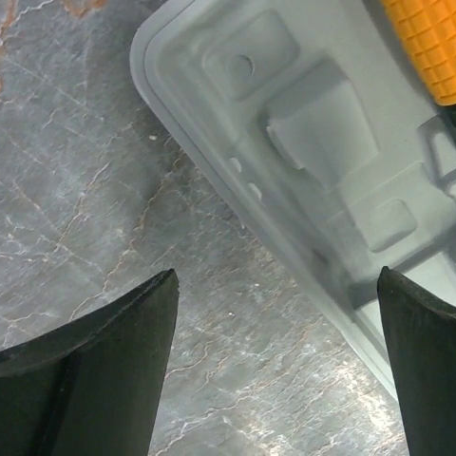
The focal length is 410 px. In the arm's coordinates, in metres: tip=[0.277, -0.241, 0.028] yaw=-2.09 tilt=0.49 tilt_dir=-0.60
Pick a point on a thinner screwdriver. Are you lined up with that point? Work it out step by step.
Thinner screwdriver: at (441, 28)
Going straight down, the gripper lands at: (276, 257)
Error right in the image ≈ 0.044 m
Error up in the image ≈ 0.083 m
Image right, in the arm's axes = (cos(yaw), sin(yaw)) = (cos(-2.09), sin(-2.09)) = (-0.496, -0.868)
Image up, in the arm's axes = (-sin(yaw), cos(yaw)) = (0.868, -0.496)
Move = error right * image right + error up * image up = 0.044 * (-0.496, -0.868) + 0.083 * (0.868, -0.496) = (0.050, -0.079) m
Target = tip + move = (0.277, -0.241) + (0.050, -0.079) = (0.327, -0.320) m
Length of the move = sqrt(0.050^2 + (-0.079)^2) = 0.093 m
Lined up (within 0.02 m)? 0.093 >= 0.02, so no
